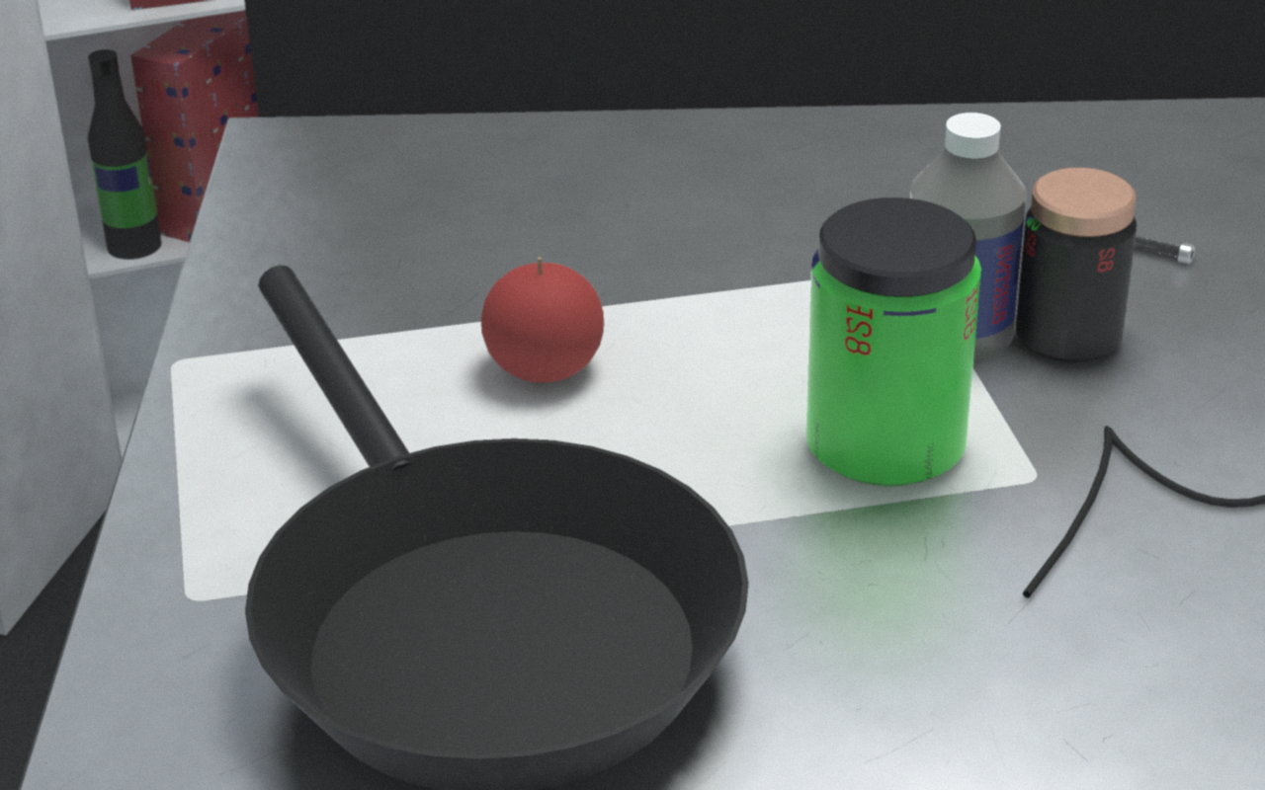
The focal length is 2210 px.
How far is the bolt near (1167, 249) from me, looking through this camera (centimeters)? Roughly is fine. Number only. 138
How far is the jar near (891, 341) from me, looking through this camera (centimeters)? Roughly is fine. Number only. 113
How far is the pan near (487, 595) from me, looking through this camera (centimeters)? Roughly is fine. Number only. 111
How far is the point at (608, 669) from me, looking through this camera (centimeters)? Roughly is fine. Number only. 107
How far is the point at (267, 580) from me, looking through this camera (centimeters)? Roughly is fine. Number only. 107
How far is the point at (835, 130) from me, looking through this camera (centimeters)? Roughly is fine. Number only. 153
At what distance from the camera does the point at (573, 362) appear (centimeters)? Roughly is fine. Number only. 125
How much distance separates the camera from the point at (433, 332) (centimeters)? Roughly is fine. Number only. 133
